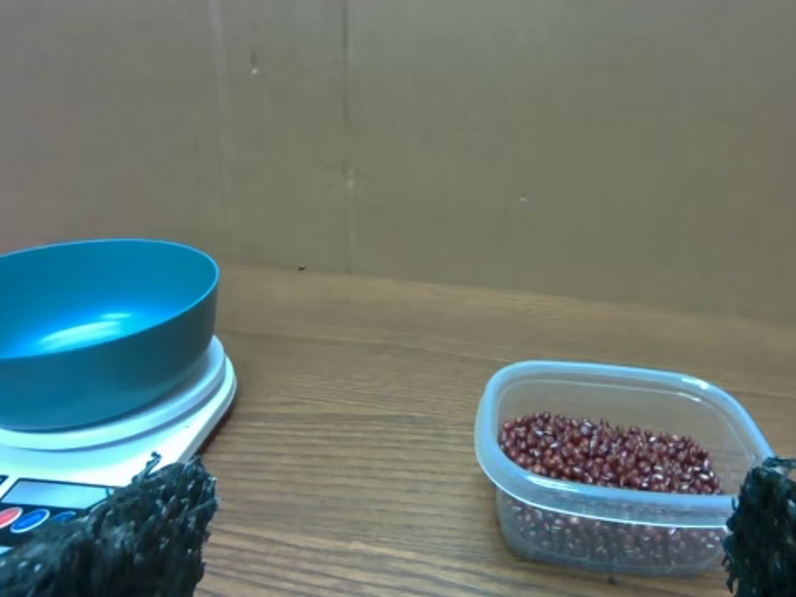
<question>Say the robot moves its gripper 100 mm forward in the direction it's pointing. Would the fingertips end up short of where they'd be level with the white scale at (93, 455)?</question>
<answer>yes</answer>
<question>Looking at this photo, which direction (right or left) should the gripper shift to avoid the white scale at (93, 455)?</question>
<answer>right</answer>
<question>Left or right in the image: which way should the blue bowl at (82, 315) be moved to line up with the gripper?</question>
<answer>right</answer>
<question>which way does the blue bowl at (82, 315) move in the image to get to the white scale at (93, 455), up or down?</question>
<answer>down</answer>
